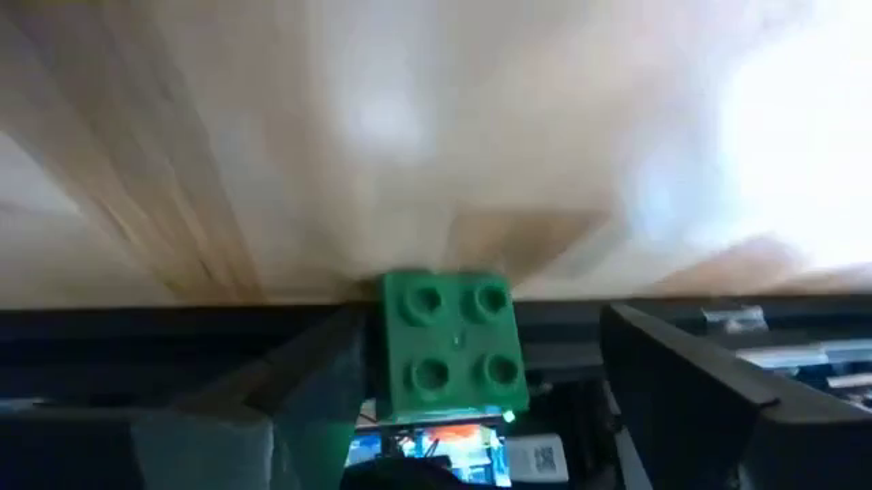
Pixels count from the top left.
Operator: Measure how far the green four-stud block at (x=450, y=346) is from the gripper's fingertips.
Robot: 16 mm
